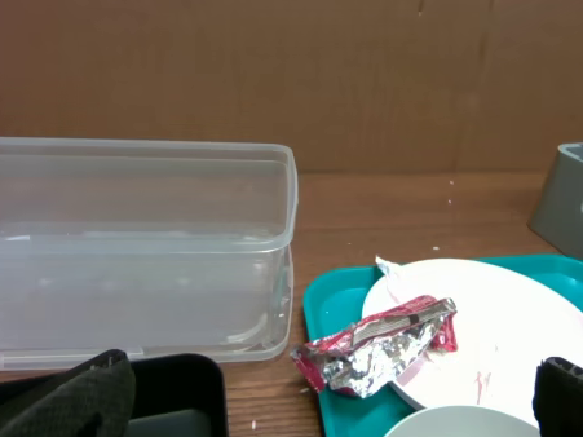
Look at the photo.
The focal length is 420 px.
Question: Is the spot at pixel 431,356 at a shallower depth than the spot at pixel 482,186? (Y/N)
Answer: Y

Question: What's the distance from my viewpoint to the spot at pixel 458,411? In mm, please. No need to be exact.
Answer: 217 millimeters

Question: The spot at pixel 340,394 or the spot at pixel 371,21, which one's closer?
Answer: The spot at pixel 340,394

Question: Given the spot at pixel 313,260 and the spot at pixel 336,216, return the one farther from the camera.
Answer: The spot at pixel 336,216

